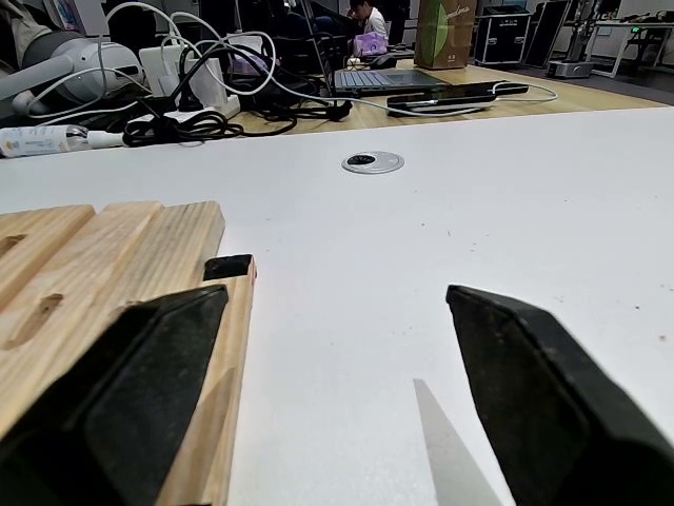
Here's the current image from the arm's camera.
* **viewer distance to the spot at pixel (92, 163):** 0.353 metres
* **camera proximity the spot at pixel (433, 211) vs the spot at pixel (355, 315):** The spot at pixel (355, 315)
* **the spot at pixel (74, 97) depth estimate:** 0.508 metres
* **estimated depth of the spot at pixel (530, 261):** 0.173 metres
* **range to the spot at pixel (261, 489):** 0.093 metres
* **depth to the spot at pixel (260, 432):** 0.107 metres
